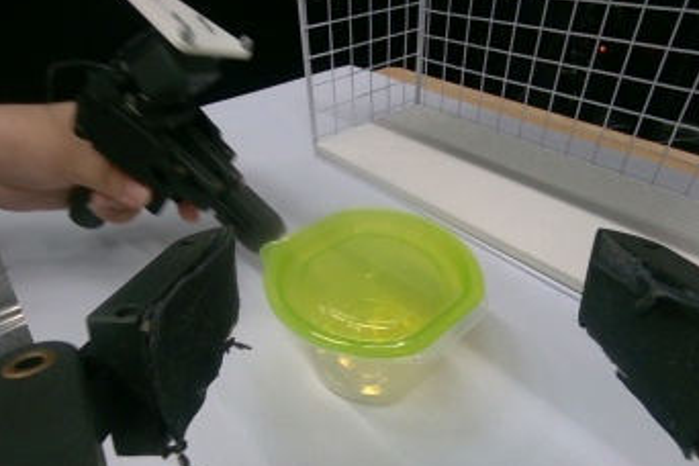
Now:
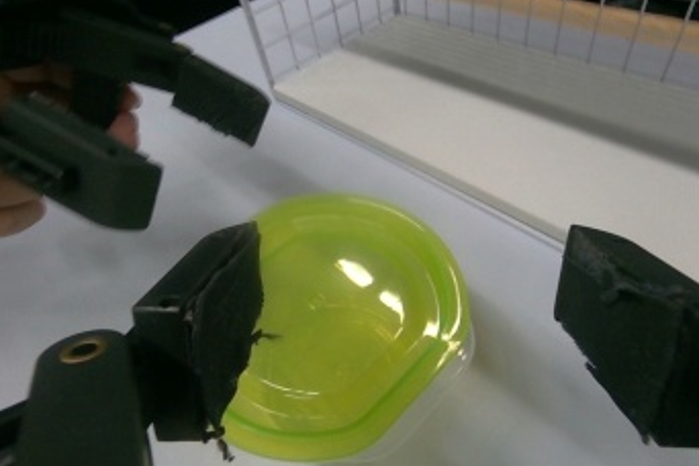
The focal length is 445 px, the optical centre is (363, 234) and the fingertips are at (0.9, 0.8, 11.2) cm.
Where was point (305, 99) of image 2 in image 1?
[343, 154]
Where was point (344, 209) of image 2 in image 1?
[391, 220]
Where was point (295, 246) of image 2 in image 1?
[351, 243]
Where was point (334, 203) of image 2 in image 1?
[383, 215]
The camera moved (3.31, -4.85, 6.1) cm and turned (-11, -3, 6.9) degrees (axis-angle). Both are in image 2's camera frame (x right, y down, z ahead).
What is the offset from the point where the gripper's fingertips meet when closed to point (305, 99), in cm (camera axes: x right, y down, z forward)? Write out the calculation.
Same point in image 1: (343, 154)
Lens distortion: small
Without the rotation = (343, 154) rotated by (11, 3, -6.9) degrees = (351, 64)
Shift in x = 351 - 305 = 46 px
Pixels from centre = 351 - 363 = -12 px
Depth = (focal length * move right - pixels from centre * move ahead) / shift = (445 * 3.31 - (-12) * 6.1) / 46 = (1472.95 - (-73.2)) / 46 = 1546.15 / 46 = 33.6 cm
Right of the camera = (x - centre x) * depth / focal length = (305 - 363) * 33.6 / 445 = -4.4 cm
Down from the camera = (y - centre y) * depth / focal length = (99 - 234) * 33.6 / 445 = -10.2 cm
From the fingertips = (right, down, depth) - fingertips = (-4.4, -10.2, 33.6) - (0.9, 0.8, 11.2) = (-5.3, -11.0, 22.4) cm
Between the fingers? no
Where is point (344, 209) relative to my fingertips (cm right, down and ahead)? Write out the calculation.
Same point in image 1: (391, 220)
Lens distortion: small
Without the rotation = (391, 220) rotated by (11, 3, -6.9) degrees = (408, 128)
Shift in y = 128 - 209 = -81 px
Pixels from centre = 128 - 234 = -106 px
Depth = (focal length * move down - pixels from centre * move ahead) / shift = (445 * (-4.85) - (-106) * 6.1) / (-81) = (-2158.25 - (-646.6)) / (-81) = -1511.65 / (-81) = 18.7 cm
Right of the camera = (x - centre x) * depth / focal length = (344 - 363) * 18.7 / 445 = -0.8 cm
Down from the camera = (y - centre y) * depth / focal length = (209 - 234) * 18.7 / 445 = -1.1 cm
From the fingertips = (right, down, depth) - fingertips = (-0.8, -1.1, 18.7) - (0.9, 0.8, 11.2) = (-1.7, -1.9, 7.5) cm
Between the fingers? no
